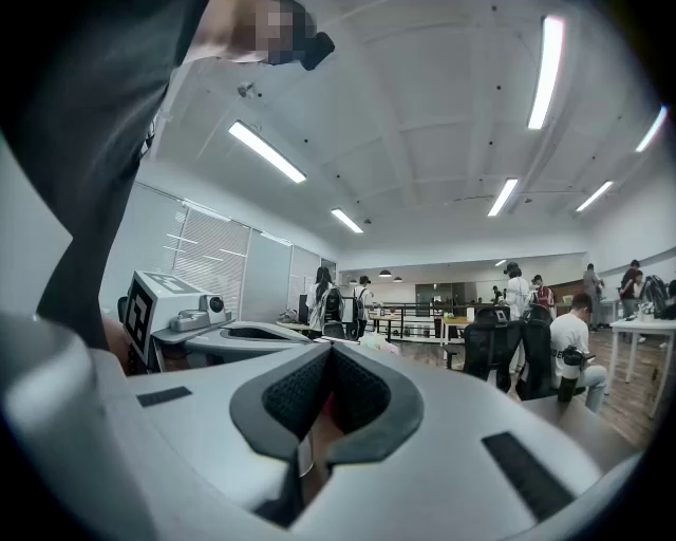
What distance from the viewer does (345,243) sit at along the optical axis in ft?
17.432

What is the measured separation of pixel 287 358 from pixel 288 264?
356.7cm

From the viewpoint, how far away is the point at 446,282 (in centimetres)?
455.8

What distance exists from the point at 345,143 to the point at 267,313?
3460 mm

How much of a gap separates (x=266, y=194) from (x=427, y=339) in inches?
212.47

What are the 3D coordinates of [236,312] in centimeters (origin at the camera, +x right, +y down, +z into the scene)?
(-163.6, 76.1, 237.8)

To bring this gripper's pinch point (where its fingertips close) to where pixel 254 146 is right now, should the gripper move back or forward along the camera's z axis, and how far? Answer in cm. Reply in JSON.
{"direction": "forward", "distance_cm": 142.1}

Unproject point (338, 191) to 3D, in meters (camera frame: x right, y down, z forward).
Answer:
(0.108, -1.777, 3.575)

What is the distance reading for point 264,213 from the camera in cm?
304.0

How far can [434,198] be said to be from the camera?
3439mm

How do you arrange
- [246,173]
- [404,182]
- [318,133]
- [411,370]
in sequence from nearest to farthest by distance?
[411,370] → [318,133] → [246,173] → [404,182]

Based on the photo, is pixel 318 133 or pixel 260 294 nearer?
pixel 318 133

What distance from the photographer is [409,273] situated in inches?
195.07

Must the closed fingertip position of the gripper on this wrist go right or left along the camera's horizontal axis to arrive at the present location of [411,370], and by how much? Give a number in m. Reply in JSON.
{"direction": "right", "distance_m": 0.045}

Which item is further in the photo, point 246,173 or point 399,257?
point 399,257

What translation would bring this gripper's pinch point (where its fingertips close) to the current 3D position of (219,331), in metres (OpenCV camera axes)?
(-0.098, 0.006, 0.016)

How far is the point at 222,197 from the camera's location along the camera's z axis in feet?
7.607

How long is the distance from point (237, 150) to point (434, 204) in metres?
4.525

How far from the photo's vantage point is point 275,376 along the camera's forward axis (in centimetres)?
6.3

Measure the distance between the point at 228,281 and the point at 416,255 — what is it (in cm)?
450.9

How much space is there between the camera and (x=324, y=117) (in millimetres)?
1957

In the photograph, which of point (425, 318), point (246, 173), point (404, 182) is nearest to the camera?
point (246, 173)

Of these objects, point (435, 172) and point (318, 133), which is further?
point (435, 172)

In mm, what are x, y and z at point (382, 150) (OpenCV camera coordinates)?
(898, -2134, 2487)

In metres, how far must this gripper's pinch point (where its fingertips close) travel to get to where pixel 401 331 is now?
4.832

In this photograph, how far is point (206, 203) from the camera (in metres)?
2.090

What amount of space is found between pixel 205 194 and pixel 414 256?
16.319 ft
